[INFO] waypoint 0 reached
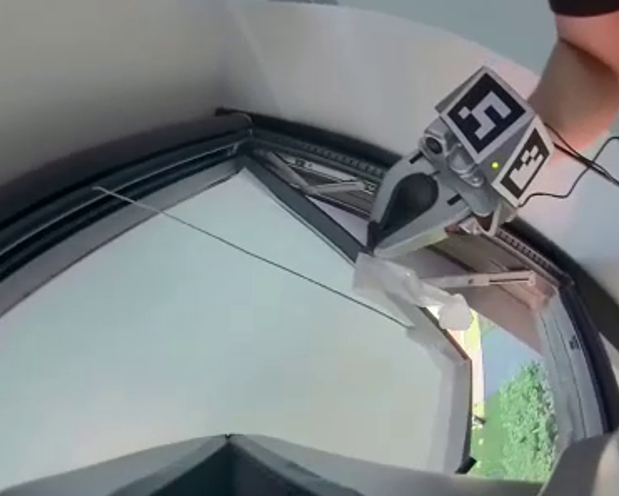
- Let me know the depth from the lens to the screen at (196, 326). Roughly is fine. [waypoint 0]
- 307 mm
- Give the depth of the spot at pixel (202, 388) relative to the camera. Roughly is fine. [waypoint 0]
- 257 mm
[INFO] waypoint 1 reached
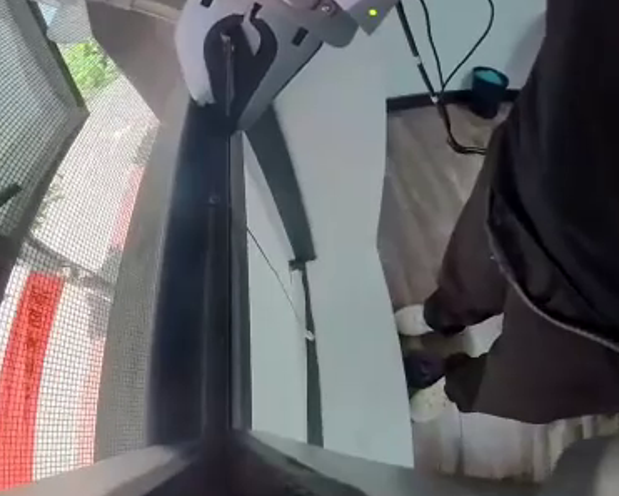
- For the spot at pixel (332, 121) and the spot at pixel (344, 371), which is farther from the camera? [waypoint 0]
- The spot at pixel (332, 121)
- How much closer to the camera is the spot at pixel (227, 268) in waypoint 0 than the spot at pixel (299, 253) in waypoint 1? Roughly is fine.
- 661 mm
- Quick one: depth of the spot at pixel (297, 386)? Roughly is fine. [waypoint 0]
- 336 mm
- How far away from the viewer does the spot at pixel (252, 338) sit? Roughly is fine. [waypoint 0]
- 347 mm
